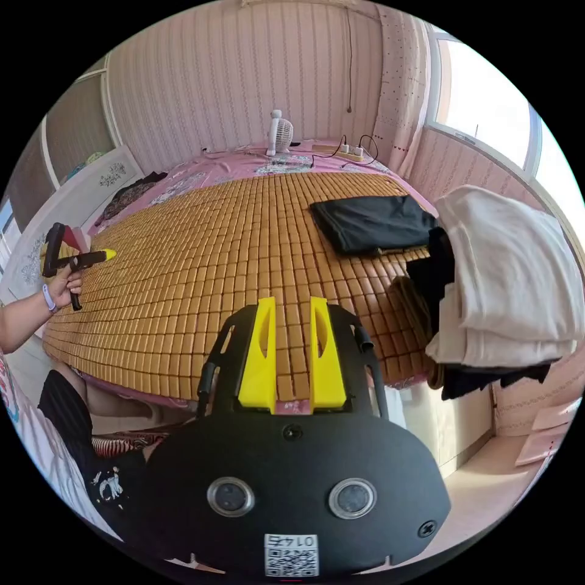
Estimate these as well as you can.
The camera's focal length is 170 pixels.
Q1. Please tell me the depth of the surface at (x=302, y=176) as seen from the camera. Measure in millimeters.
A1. 552 millimetres

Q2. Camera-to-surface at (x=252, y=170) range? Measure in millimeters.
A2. 633 millimetres

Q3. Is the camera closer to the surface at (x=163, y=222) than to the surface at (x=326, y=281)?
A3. nope

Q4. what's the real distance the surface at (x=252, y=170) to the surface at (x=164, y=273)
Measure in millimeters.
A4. 616 millimetres

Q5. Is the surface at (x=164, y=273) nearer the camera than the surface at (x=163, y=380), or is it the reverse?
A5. the surface at (x=163, y=380)

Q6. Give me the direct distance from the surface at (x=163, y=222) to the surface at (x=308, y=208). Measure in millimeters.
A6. 488 millimetres

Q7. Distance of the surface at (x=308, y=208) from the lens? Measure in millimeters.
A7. 416 millimetres

